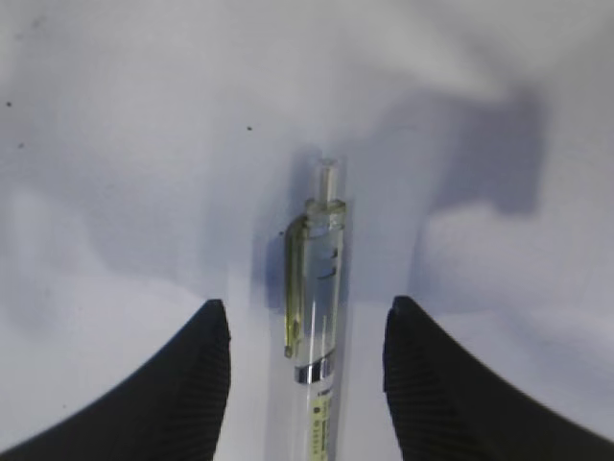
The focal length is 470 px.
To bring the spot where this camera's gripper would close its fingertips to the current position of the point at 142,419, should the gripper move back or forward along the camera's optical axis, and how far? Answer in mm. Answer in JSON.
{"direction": "back", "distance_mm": 52}

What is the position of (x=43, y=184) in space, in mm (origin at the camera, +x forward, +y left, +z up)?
(131, 73, 7)

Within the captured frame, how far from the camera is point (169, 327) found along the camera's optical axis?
0.142 m

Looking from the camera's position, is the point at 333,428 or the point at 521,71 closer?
the point at 521,71

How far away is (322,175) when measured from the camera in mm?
123

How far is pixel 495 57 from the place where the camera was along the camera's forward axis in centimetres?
11.3

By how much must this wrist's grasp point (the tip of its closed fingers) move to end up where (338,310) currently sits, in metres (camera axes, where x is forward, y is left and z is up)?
(0.015, -0.010, -0.003)

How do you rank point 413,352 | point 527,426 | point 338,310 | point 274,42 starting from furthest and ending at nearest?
point 338,310 > point 274,42 > point 413,352 > point 527,426

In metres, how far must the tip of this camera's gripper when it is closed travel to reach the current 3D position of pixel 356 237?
0.025

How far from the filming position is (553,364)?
137mm

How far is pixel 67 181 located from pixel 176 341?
0.209ft

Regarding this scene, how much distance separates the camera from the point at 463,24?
0.367 ft

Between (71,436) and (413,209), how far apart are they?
0.300 ft

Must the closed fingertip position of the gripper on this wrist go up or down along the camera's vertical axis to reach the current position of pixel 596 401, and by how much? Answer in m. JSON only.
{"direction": "down", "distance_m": 0.031}

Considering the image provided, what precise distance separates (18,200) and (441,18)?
0.122 meters

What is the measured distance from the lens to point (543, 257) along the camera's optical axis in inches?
5.02

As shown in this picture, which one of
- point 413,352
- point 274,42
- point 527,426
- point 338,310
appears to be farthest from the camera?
point 338,310

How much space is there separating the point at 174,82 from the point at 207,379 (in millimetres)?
73

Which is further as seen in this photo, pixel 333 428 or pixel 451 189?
pixel 333 428

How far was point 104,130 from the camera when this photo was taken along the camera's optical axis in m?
0.125

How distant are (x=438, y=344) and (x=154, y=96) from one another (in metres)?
0.090

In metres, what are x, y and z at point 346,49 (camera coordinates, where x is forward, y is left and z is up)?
(0.115, -0.009, 0.040)

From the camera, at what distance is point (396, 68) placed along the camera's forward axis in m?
0.116

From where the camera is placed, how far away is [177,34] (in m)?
0.117

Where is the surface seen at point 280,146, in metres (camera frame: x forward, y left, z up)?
(0.123, 0.007, 0.017)
